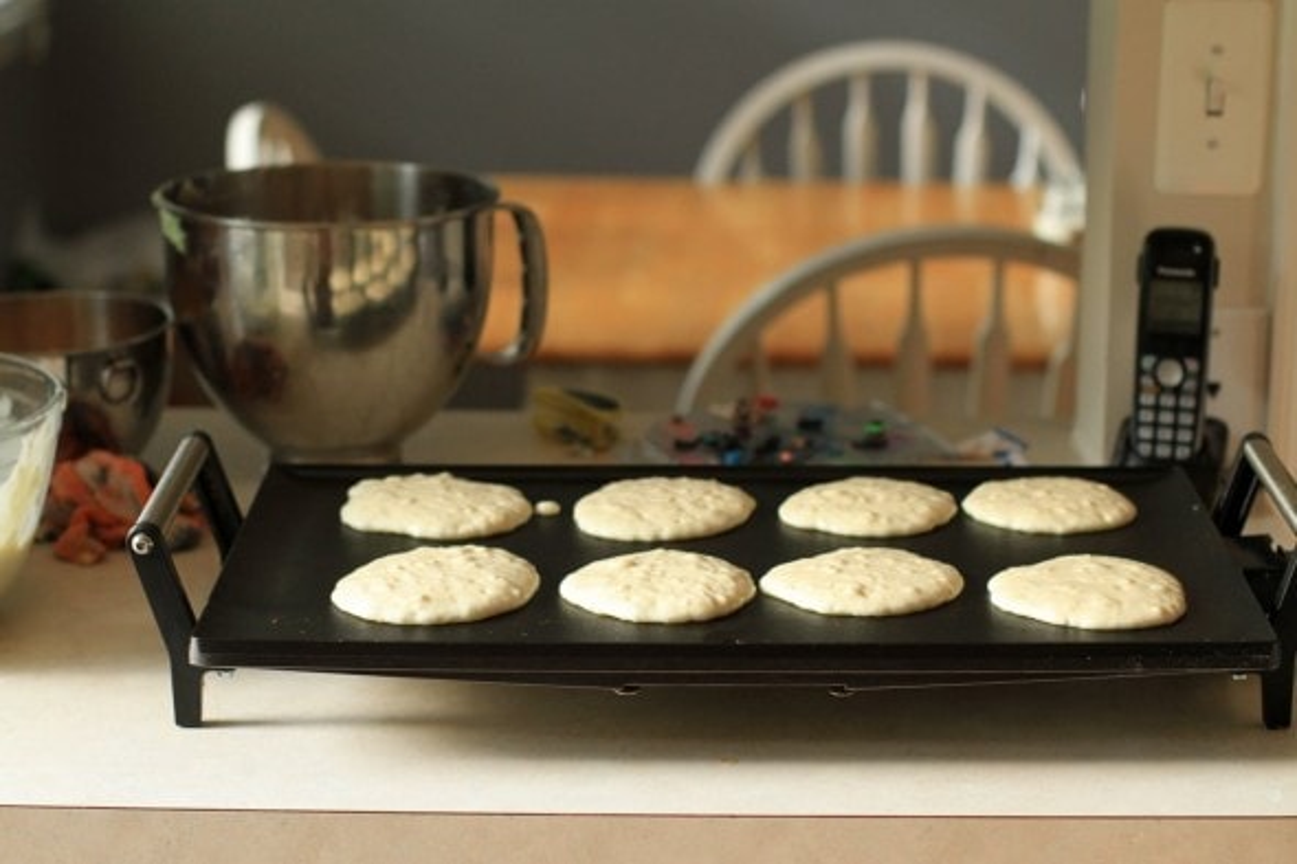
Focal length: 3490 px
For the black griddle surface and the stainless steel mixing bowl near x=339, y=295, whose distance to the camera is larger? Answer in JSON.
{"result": "stainless steel mixing bowl"}
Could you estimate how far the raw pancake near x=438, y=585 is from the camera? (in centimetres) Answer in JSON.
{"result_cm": 196}
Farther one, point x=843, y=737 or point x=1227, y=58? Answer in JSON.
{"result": "point x=1227, y=58"}
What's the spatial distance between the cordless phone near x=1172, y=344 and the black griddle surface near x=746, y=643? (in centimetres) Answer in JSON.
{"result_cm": 46}
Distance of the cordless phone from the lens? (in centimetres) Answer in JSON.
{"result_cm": 222}
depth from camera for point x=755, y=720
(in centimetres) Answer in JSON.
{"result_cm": 198}
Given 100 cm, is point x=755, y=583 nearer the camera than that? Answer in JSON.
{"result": false}
